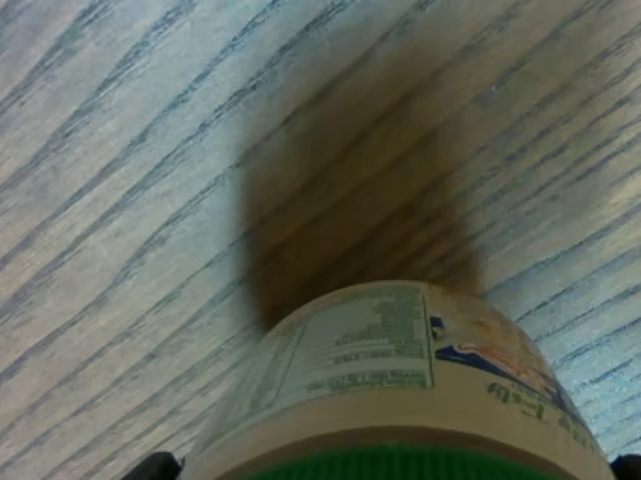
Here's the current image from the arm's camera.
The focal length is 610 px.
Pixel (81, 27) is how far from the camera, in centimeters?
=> 13.2 cm
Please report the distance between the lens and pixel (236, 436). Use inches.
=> 3.1 in
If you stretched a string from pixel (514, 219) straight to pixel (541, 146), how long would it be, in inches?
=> 0.7 in
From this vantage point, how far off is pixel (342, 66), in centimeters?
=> 12.8 cm
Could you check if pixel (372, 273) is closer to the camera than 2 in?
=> no
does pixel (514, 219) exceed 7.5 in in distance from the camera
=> no
